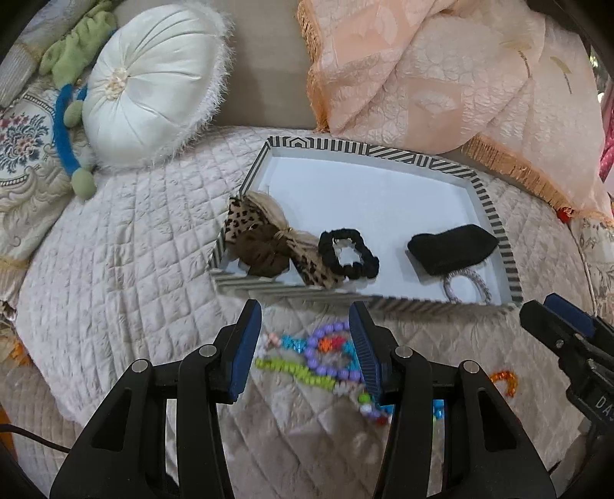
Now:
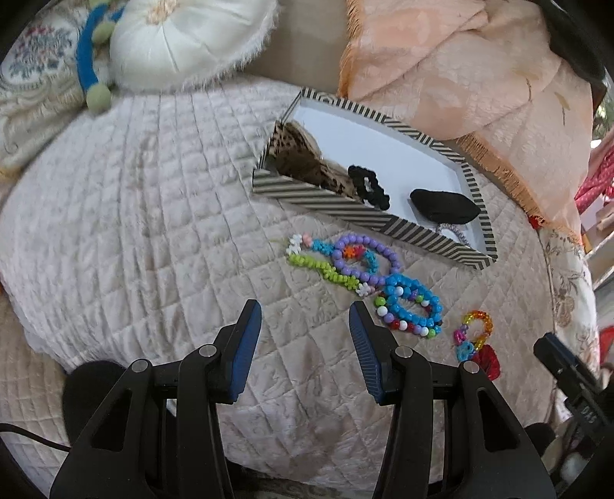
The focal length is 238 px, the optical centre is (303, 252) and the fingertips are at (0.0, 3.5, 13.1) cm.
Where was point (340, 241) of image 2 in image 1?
[314, 336]
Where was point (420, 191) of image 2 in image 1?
[420, 237]
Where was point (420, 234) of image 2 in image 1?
[416, 305]
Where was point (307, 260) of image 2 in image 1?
[274, 365]
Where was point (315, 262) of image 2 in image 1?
[283, 366]
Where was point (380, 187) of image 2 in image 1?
[366, 247]
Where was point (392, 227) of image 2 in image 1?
[379, 303]
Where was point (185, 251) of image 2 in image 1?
[161, 357]
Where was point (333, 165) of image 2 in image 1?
[302, 236]
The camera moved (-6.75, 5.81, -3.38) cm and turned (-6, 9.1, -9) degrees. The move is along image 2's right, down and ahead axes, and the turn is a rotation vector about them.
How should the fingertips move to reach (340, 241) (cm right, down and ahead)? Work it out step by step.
In image 1: (314, 336)
Lens distortion: small
With the camera's turn undone = (314, 336) rotated by (6, -9.1, 9) degrees = (265, 307)
Shift in x = 265 − 340 = -75 px
Pixels from centre = 265 − 303 = -38 px
Depth = (focal length × move right − pixels from centre × move ahead) ÷ shift = (238 × (-6.75) − (-38) × (-3.38)) ÷ (-75) = (-1606.5 − 128.44) ÷ (-75) = -1734.94 ÷ (-75) = 23.1 cm
Right of the camera = (x − centre x) × depth ÷ focal length = (340 − 303) × 23.1 ÷ 238 = 3.6 cm
Down from the camera = (y − centre y) × depth ÷ focal length = (241 − 252) × 23.1 ÷ 238 = -1.1 cm
From the fingertips = (right, down, depth) − fingertips = (3.6, -1.1, 23.1) − (0.0, 3.5, 13.1) = (3.6, -4.6, 10.0) cm
Between the fingers? no
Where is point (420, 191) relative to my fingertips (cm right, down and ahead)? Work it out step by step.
In image 1: (420, 237)
Lens distortion: too large to triangulate
Estimated depth ≈ 28.0 cm
Right of the camera ≈ 15.3 cm
Down from the camera ≈ -8.0 cm
From the fingertips = (right, down, depth) − fingertips = (15.3, -8.0, 28.0) − (0.0, 3.5, 13.1) = (15.3, -11.5, 14.9) cm
Between the fingers? no
